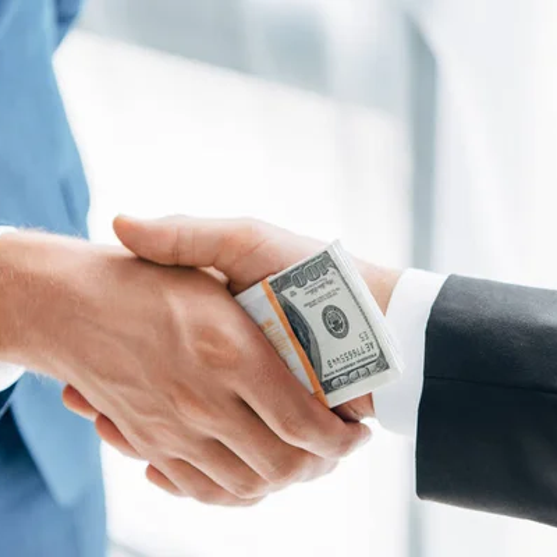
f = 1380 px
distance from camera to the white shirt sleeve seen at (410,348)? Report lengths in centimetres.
63.4 cm.
